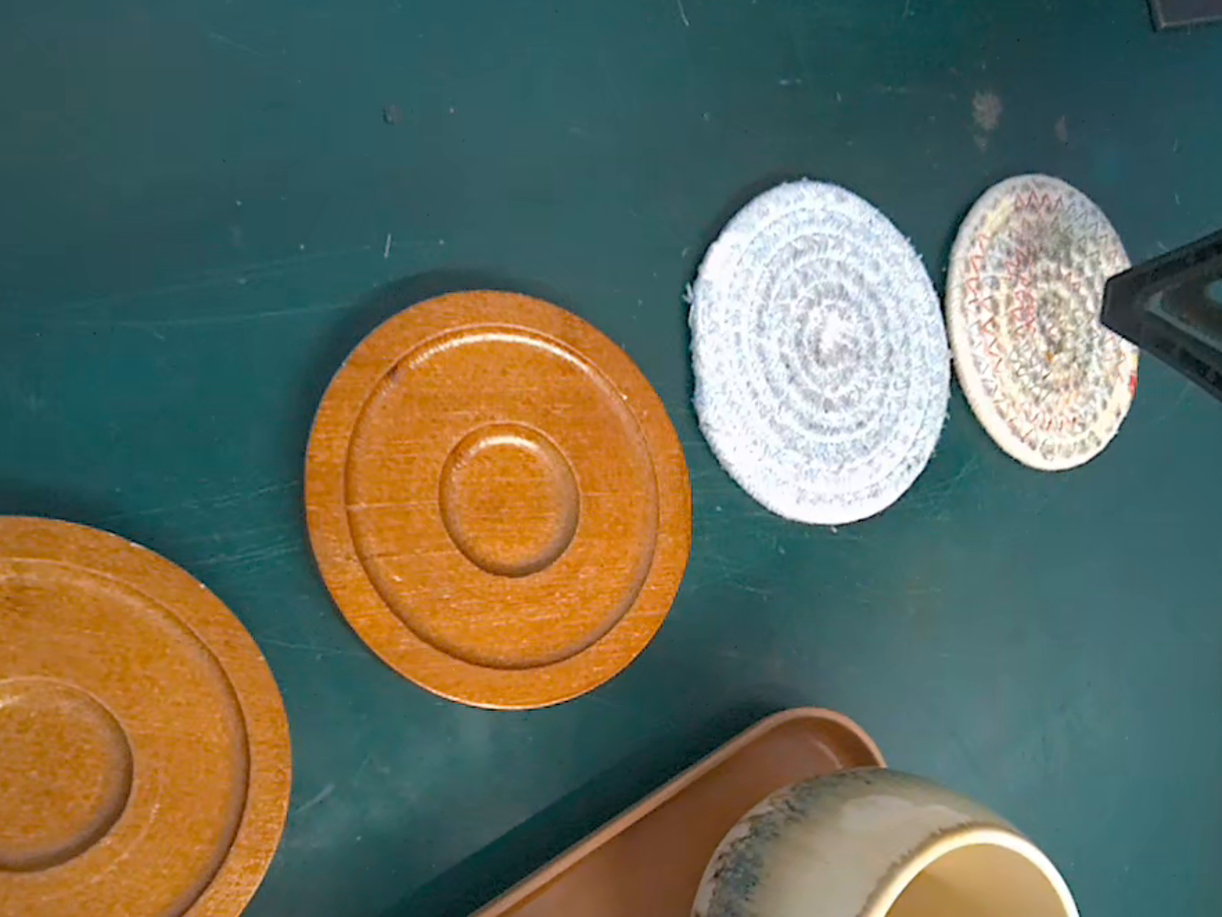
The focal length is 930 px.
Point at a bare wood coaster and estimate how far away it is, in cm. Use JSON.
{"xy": [495, 459], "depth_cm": 26.0}
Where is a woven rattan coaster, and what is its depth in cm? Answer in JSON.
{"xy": [1049, 373], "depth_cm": 36.3}
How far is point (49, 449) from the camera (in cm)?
21.4
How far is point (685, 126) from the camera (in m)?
0.292
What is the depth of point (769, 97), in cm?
30.6
